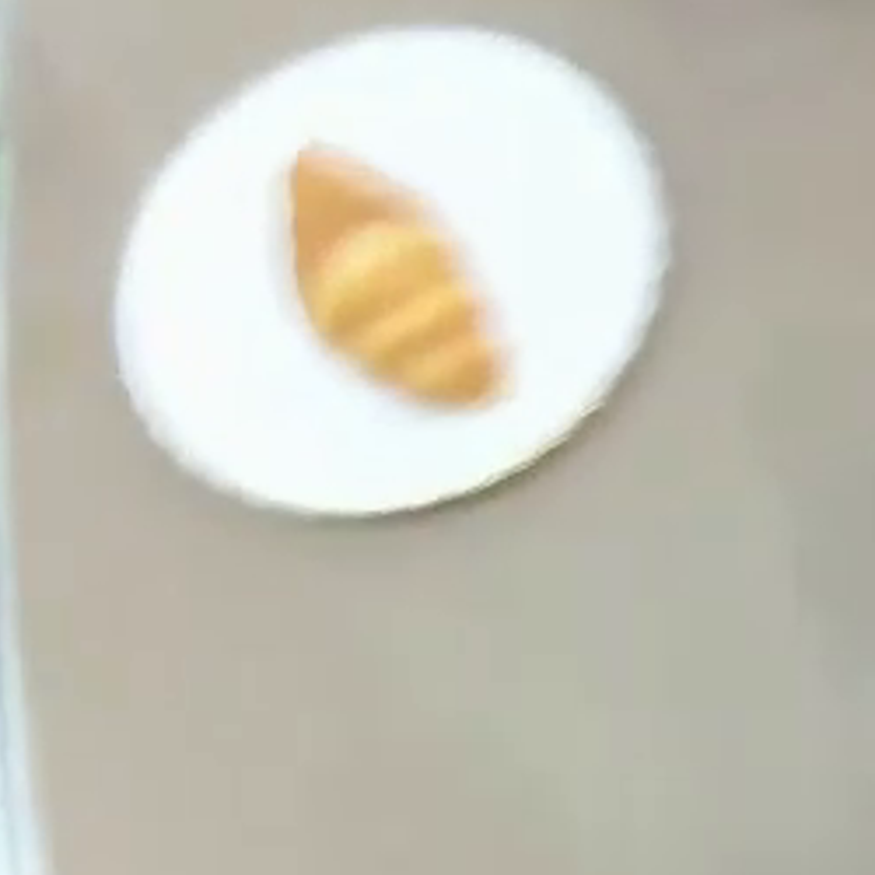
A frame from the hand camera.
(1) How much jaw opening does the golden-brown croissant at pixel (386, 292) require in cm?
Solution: 6.0 centimetres
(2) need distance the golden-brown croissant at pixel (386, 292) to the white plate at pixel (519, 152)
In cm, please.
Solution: 10.0 centimetres
